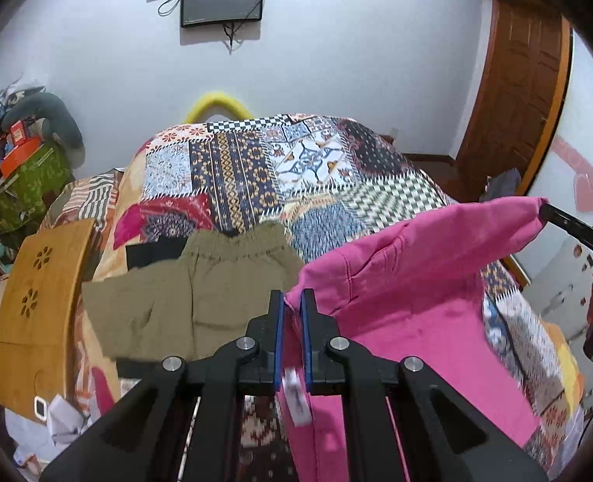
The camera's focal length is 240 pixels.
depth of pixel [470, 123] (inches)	61.6
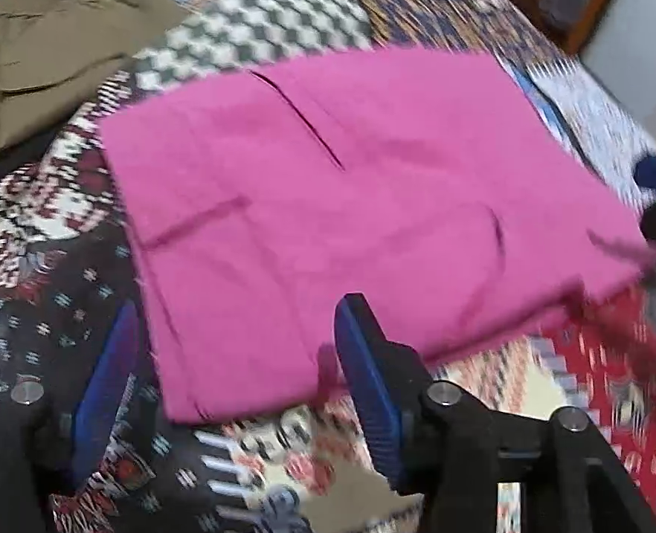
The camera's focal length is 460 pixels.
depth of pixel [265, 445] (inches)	6.2
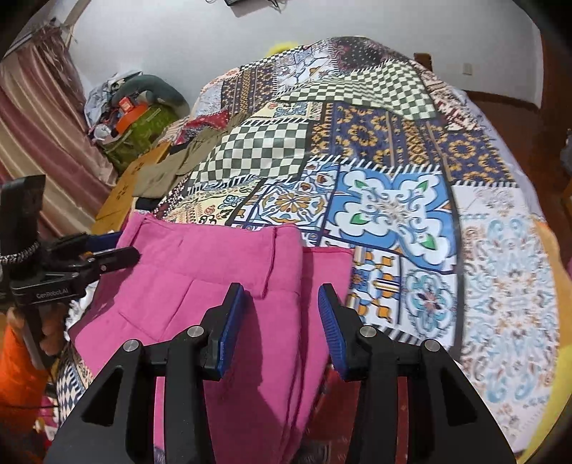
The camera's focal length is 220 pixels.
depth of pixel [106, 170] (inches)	54.7
